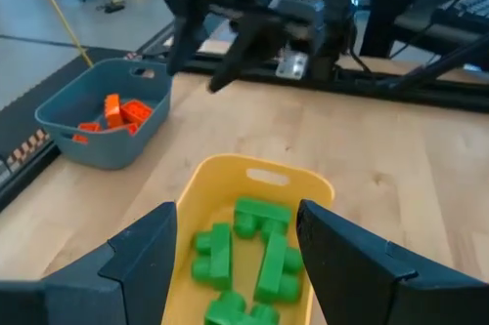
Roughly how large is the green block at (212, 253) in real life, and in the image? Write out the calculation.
True size ≈ 5.5 cm
Opposite edges: (212, 230), (212, 285)
Apparent size = 285 - 230 = 55 px
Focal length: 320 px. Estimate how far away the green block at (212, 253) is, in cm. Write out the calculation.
Distance = focal length · true size / apparent size = 320 · 5.5 / 55 = 32.0 cm
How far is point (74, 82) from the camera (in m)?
0.500
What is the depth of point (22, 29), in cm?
318.9
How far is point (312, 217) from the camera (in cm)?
9.2
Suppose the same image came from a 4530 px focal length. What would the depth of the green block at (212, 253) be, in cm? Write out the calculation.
Distance = focal length · true size / apparent size = 4530 · 5.5 / 55 = 453.0 cm
